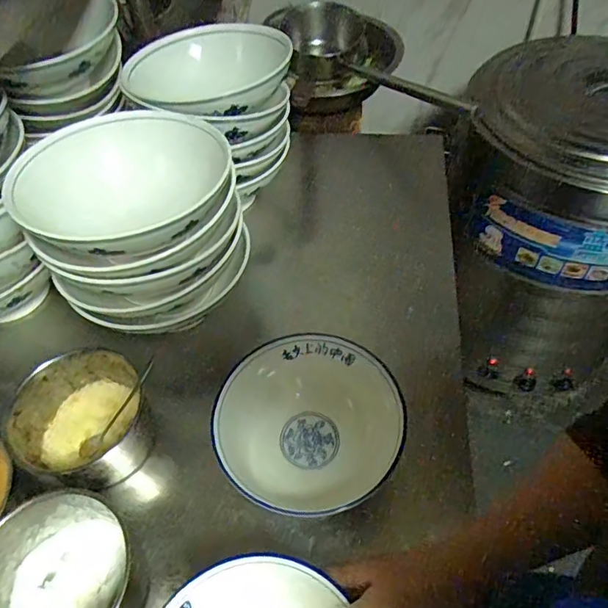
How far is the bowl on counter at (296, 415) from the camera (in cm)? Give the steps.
Endpoints: (211, 425), (406, 425)
Real size ≈ 22.1 cm
Apparent size = 406 − 211 = 195 px
Focal length ≈ 500 px
Distance from the camera = focal length × real size ÷ apparent size = 500 × 22.1 ÷ 195 = 56.7 cm
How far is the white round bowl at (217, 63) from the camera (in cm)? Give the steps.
Endpoints: (122, 69), (288, 68)
Real size ≈ 24.4 cm
Apparent size = √((288 − 122)² + (69 − 68)²) = 166 px
Distance from the camera = focal length × real size ÷ apparent size = 500 × 24.4 ÷ 166 = 73.5 cm
